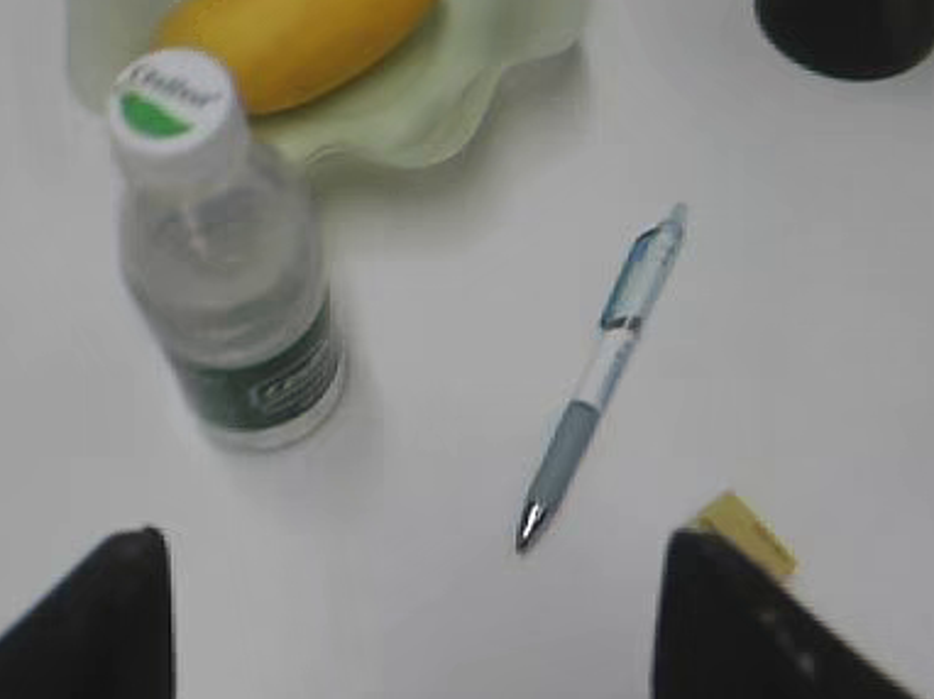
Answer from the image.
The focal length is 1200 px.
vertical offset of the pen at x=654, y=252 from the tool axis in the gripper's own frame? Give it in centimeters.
down: 7.0 cm
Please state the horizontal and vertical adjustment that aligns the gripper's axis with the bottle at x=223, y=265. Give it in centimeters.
left: 4.7 cm; down: 3.3 cm
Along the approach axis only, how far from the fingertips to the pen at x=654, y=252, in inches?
~12.8 in
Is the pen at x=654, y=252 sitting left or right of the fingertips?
right
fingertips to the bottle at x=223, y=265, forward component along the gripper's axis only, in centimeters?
~20.6 cm
